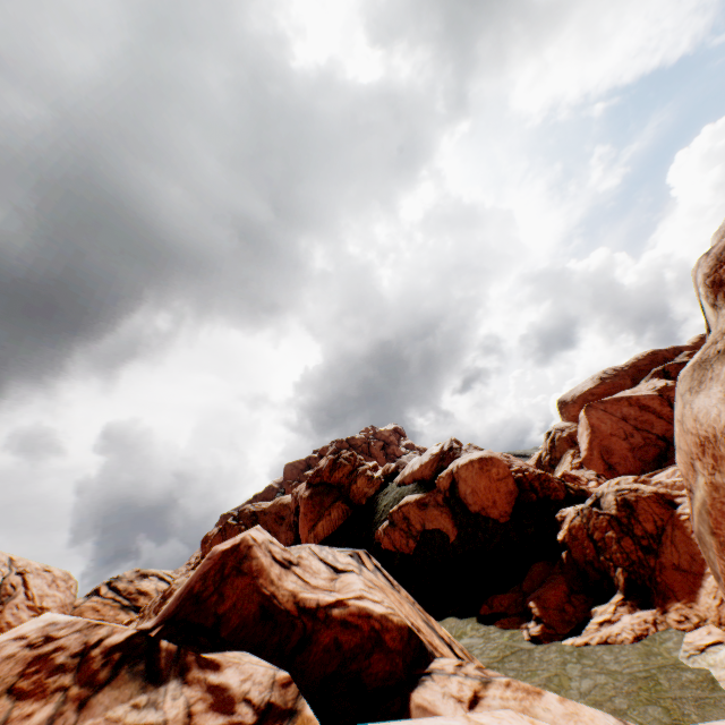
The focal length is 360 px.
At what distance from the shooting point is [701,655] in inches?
516

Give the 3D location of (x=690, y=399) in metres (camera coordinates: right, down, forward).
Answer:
(6.53, 0.73, 7.22)

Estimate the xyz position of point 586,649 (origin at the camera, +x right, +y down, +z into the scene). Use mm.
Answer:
(9653, 12390, 15641)

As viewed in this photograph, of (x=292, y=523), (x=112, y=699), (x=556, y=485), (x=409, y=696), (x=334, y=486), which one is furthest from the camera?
(x=292, y=523)

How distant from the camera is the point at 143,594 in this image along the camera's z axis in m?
69.4

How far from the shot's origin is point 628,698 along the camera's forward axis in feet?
40.3

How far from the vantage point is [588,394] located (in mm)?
63938

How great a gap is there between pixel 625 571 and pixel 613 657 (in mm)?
5009

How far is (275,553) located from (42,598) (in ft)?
255

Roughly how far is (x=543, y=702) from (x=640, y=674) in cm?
791

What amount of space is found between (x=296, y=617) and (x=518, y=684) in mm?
6020

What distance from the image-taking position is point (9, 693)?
6.25 m

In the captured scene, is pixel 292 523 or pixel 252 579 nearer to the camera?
pixel 252 579

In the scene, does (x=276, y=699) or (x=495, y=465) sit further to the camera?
(x=495, y=465)

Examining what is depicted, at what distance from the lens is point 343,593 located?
11.4 m

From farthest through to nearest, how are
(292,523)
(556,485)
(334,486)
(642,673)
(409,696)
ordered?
(292,523)
(334,486)
(556,485)
(642,673)
(409,696)

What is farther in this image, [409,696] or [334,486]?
[334,486]

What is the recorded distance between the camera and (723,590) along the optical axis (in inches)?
265

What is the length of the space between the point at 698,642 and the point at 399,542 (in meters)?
20.6

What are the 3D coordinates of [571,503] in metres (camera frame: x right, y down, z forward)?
(14.85, 10.02, 25.75)

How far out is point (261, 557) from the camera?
35.3ft

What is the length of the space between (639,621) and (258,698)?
17.7m

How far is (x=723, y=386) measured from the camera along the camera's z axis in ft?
21.5
